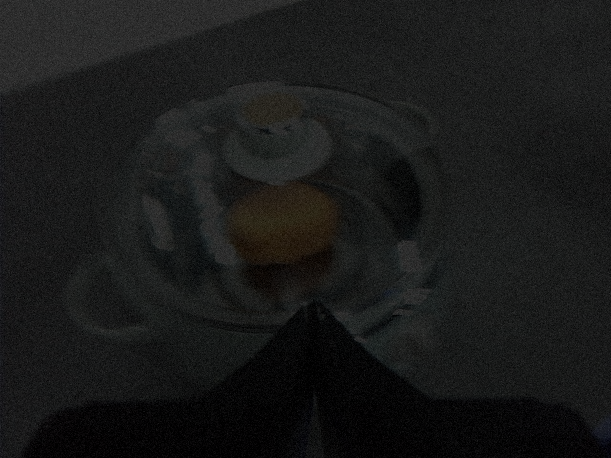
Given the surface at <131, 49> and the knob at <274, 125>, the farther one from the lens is the surface at <131, 49>.
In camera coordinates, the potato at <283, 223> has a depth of 32.5 cm.
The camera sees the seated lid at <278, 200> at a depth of 33.3 cm.
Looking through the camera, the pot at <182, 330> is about 25.5 cm away.
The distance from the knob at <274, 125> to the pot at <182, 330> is 13.2 cm.
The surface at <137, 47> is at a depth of 72.2 cm.
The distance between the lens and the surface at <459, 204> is 46.9 cm.
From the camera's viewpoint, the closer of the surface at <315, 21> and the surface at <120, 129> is the surface at <120, 129>.
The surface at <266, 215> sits 32.7 cm from the camera.
